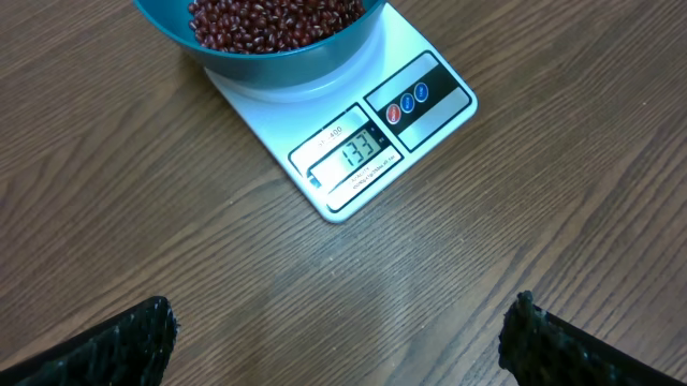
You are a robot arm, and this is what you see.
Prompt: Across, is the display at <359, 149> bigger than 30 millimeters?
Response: no

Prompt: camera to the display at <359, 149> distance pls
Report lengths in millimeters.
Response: Maybe 259 millimeters.

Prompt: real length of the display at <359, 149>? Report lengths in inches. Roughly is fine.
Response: 2 inches end to end.

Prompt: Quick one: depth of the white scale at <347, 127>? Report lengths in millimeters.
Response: The depth is 259 millimeters.

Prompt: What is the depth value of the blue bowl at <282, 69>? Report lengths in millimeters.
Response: Roughly 199 millimeters.

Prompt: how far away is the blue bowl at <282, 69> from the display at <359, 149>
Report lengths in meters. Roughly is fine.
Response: About 0.08 meters, straight-line.

